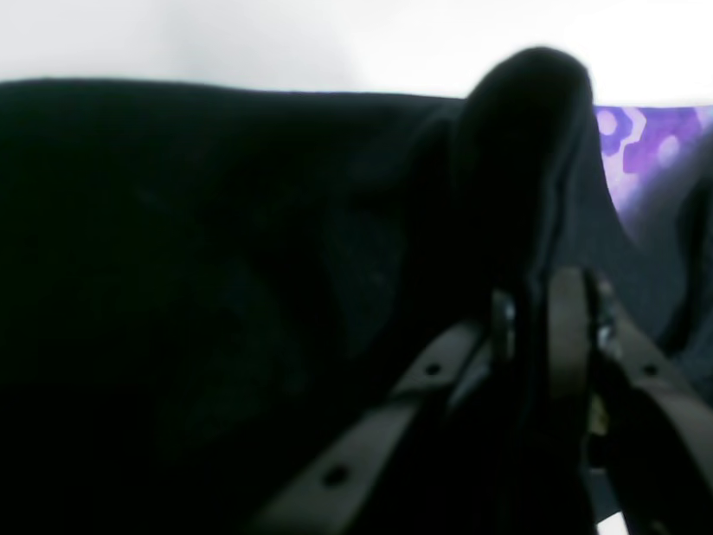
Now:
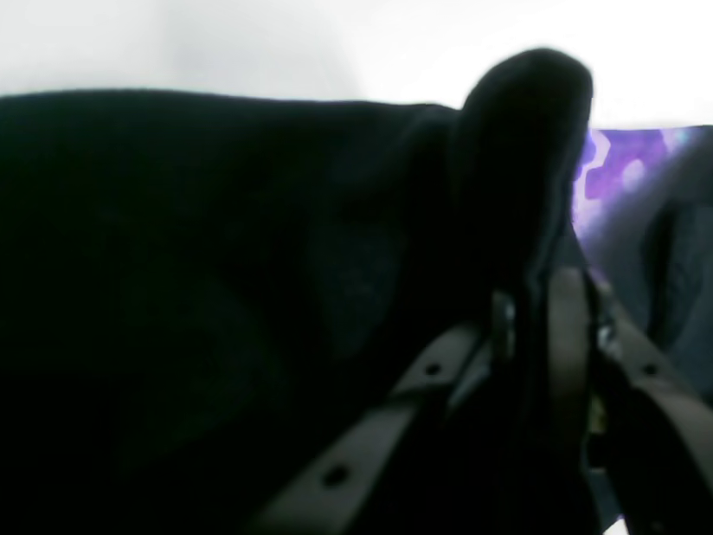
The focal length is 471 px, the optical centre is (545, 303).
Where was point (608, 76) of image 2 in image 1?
[643, 63]
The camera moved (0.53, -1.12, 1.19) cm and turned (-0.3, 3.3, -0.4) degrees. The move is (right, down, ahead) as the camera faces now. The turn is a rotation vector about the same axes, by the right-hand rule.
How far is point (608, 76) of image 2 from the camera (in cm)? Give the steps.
Match in image 1: (643, 63)
Lens distortion: small
With the camera's turn undone = (643, 63) rotated by (0.3, -3.3, 0.4) degrees = (617, 63)
Parallax in y = 63 − 76 = -13 px
Pixels from centre = 63 − 303 = -240 px
Depth = (focal length × move down − pixels from centre × move ahead) ÷ parallax = (471 × (-1.12) − (-240) × 1.19) ÷ (-13) = (-527.52 − (-285.6)) ÷ (-13) = -241.92 ÷ (-13) = 18.6 cm
